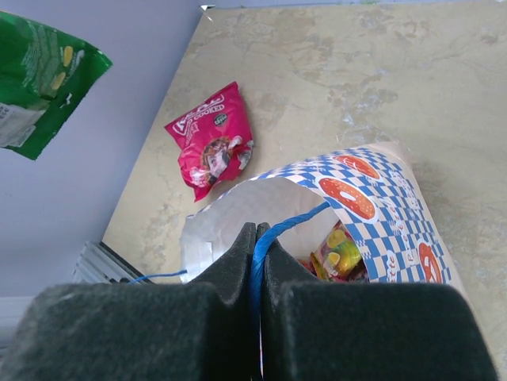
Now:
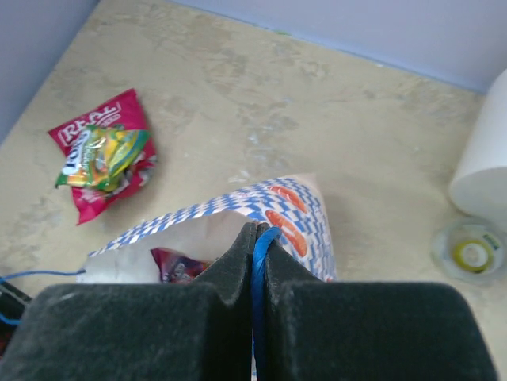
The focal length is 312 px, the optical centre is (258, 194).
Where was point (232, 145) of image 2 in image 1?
[326, 130]
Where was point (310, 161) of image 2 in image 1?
[417, 133]
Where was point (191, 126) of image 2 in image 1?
[283, 119]
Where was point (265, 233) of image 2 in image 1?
on the gripper
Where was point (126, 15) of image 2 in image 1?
[218, 31]
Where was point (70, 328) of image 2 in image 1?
on the gripper
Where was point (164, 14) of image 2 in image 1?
[250, 20]
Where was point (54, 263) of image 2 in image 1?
[176, 259]
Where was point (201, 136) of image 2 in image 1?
[294, 126]
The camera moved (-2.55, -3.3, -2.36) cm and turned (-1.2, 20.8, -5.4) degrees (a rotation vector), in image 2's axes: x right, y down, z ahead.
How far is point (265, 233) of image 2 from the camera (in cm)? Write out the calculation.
In image 1: it moves with the camera, so can't triangulate
Estimated depth ~ 12.4 cm
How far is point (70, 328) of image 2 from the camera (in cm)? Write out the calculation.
In image 1: it moves with the camera, so can't triangulate
Estimated depth ~ 3.1 cm
